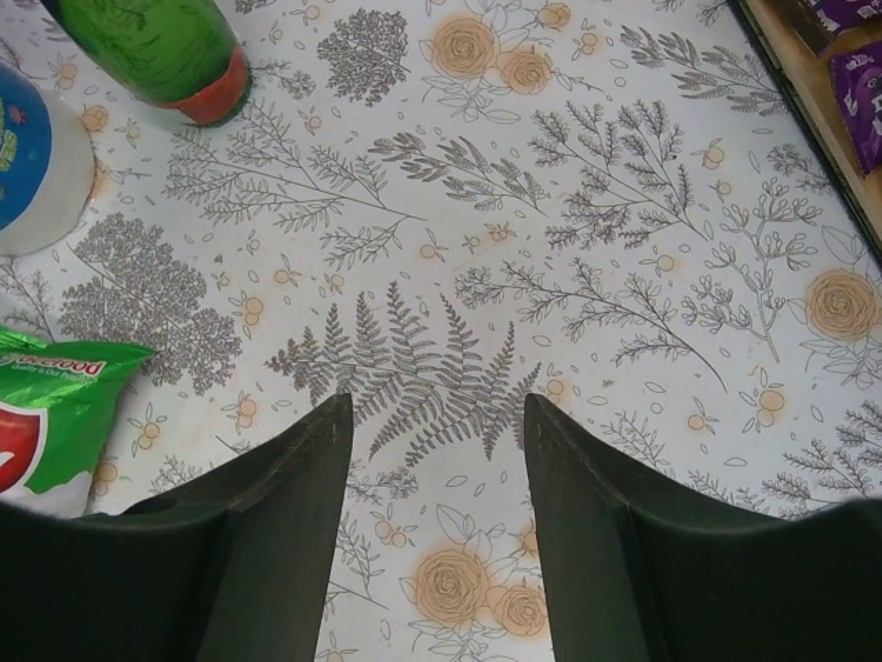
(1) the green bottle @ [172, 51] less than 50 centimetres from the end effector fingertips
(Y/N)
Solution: Y
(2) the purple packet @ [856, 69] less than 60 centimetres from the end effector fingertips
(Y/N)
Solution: Y
